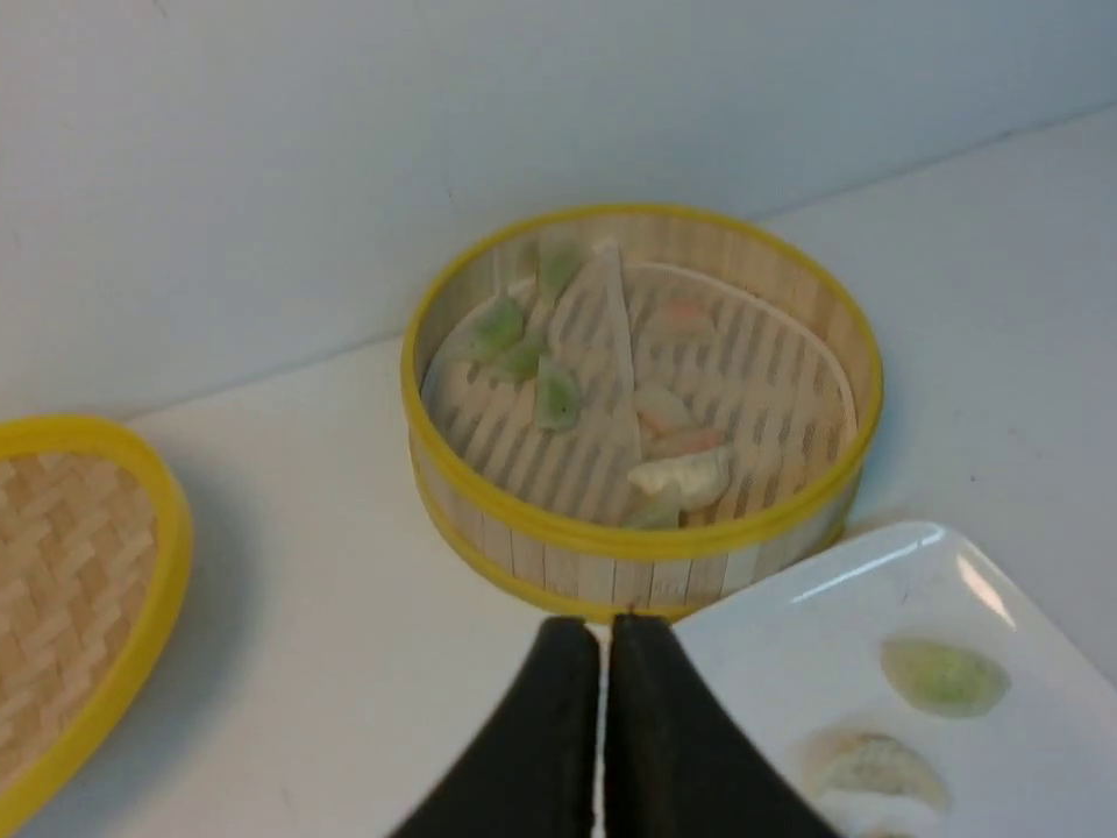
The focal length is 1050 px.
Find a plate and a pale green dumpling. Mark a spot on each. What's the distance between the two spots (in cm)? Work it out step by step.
Plate: at (1058, 766), depth ≈ 49.1 cm
Pale green dumpling: at (948, 682), depth ≈ 51.4 cm
Difference across the image ≈ 5.4 cm
Depth difference = 51.4 - 49.1 = 2.3 cm
Straight-line distance = √(difference across the image² + depth difference²) = √(5.4² + 2.3²) = 5.9 cm
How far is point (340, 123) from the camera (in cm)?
54.7
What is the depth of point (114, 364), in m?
0.58
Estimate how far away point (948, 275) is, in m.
0.73
